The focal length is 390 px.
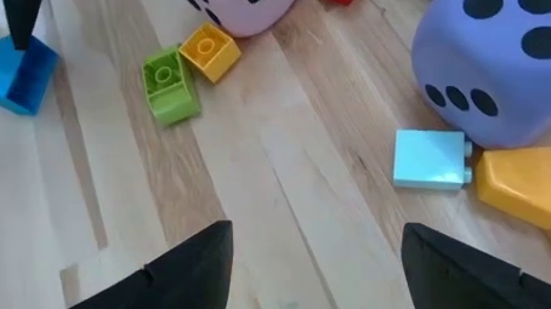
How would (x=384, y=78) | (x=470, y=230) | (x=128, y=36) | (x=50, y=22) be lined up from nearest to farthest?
(x=470, y=230) < (x=384, y=78) < (x=128, y=36) < (x=50, y=22)

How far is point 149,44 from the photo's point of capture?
1.133 ft

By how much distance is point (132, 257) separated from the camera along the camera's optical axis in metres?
0.276

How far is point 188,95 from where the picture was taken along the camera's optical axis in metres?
0.287

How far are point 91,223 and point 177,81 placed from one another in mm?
124

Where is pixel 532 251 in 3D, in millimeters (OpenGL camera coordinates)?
(140, -53, -209)

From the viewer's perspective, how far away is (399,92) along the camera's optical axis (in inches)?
10.42

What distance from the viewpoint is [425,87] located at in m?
0.237

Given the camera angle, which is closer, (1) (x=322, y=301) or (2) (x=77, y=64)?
(1) (x=322, y=301)

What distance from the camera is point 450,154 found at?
0.225 m

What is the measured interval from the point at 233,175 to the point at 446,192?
139 millimetres

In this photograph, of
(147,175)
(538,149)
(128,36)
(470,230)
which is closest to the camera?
(538,149)

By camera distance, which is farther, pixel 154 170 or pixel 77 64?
pixel 77 64

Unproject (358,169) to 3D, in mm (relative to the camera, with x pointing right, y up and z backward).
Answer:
(54, -10, -254)

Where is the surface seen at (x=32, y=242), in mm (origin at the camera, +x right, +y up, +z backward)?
(-188, -69, -304)

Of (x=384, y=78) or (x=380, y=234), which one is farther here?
(x=384, y=78)

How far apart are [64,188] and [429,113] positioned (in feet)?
0.913

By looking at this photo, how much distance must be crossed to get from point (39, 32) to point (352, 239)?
0.360 metres

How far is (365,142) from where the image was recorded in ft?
0.850

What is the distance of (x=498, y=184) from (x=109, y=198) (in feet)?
0.853

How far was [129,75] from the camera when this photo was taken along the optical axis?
0.338 meters

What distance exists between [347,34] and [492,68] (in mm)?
135

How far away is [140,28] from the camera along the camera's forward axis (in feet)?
1.165
